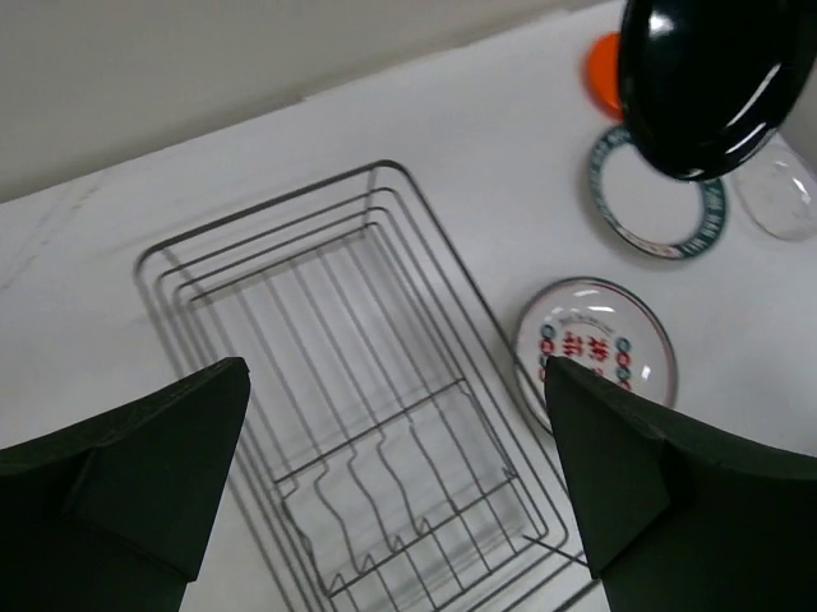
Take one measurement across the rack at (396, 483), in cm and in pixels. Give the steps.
Physical size ≈ 31.4 cm
Opposite edges: (230, 486), (513, 355)
Size in pixels = √((513 - 230)² + (486 - 355)²) = 312 px
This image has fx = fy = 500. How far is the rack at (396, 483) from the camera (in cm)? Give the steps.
Distance from the camera = focal length × physical size / size in pixels = 500 × 31.4 / 312 = 50.3 cm
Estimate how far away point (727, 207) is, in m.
0.65
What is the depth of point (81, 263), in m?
0.49
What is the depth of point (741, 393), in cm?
59.2
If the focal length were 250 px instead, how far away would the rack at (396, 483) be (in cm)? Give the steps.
Distance from the camera = focal length × physical size / size in pixels = 250 × 31.4 / 312 = 25.2 cm
